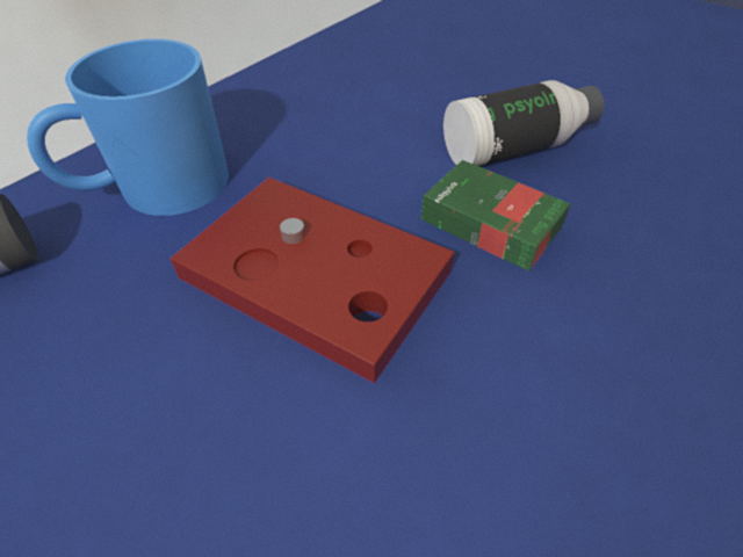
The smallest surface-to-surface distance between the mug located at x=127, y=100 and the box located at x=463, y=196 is 6.0 inches.
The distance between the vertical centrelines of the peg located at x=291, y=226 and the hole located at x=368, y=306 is 3.0 inches.
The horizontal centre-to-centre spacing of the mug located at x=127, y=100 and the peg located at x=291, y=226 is 5.2 inches.
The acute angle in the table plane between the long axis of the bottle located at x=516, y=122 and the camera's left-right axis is 21 deg.
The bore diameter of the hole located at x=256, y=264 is 1.1 inches.
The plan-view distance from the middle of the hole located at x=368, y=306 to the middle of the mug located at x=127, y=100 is 8.1 inches.
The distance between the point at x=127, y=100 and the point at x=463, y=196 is 8.6 inches.
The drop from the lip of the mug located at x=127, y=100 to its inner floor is 3.5 inches.
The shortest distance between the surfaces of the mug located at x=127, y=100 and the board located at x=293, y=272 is 1.4 inches.
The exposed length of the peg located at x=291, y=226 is 0.3 inches.
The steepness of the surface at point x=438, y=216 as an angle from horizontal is 90 deg.
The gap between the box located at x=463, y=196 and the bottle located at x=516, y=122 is 0.3 inches.
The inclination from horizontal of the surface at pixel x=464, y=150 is 90 deg.
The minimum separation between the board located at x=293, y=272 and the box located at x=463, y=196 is 1.2 inches.
